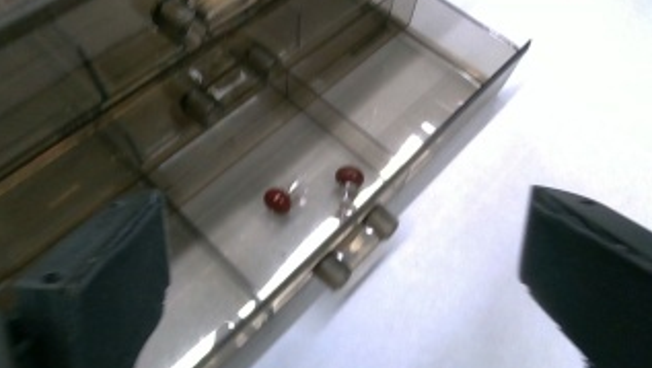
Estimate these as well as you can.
<question>Can you tell me which is farther away, the drawer seen at (295, 206) or the little two-knob handle seen at (352, 245)? Use a full sentence.</question>
<answer>From the camera's viewpoint, the farther of the drawer seen at (295, 206) and the little two-knob handle seen at (352, 245) is the drawer.</answer>
<question>which one closer to camera, point (342, 198) or point (632, 159)? Use a full sentence.</question>
<answer>Checking point (342, 198) against point (632, 159), the one with less depth is point (342, 198).</answer>
<question>Find the real distance, not the image one, between point (642, 218) and point (342, 198). Use a full sentence.</question>
<answer>The direct distance between point (642, 218) and point (342, 198) works out to 12.7 cm.</answer>
